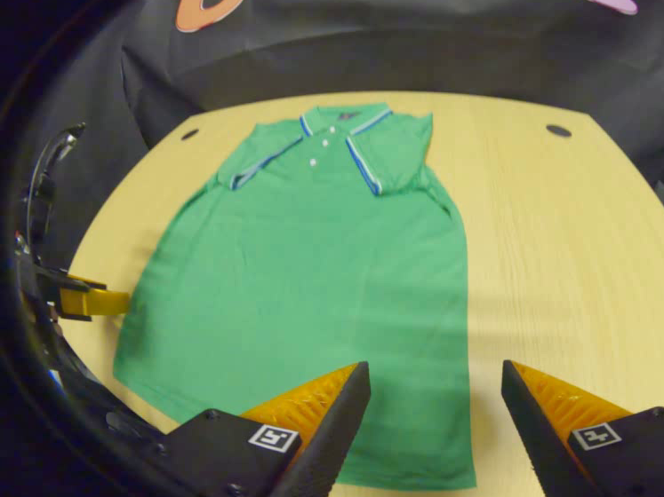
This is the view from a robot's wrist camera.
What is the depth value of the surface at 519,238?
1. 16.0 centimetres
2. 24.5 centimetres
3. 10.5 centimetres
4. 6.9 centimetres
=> 2. 24.5 centimetres
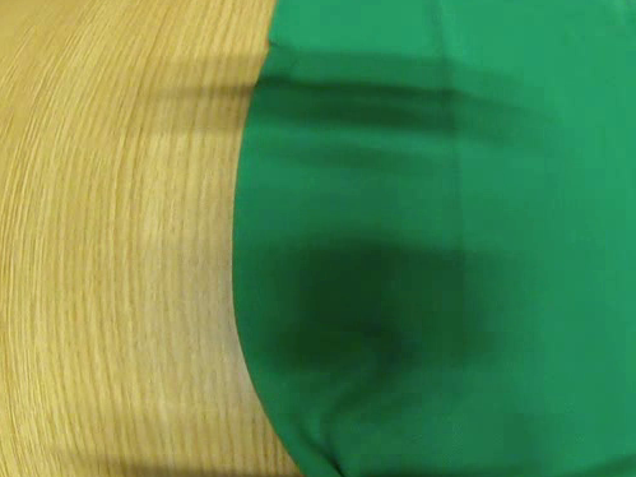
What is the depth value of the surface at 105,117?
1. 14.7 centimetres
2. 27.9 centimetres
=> 1. 14.7 centimetres
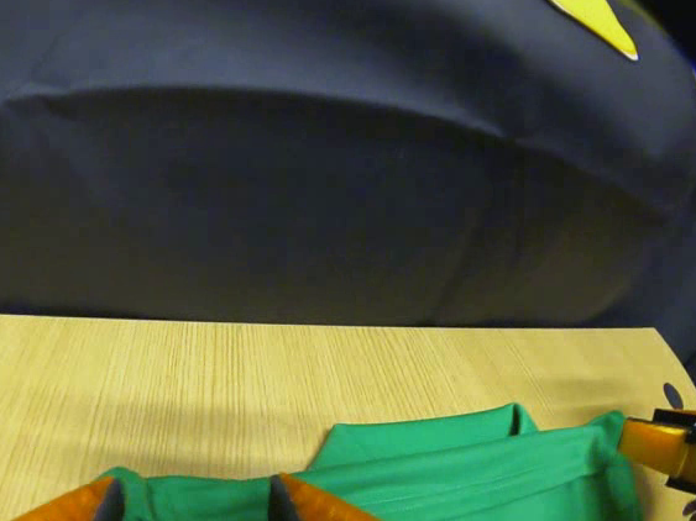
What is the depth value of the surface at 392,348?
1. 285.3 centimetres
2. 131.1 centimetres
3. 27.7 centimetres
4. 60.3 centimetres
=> 3. 27.7 centimetres
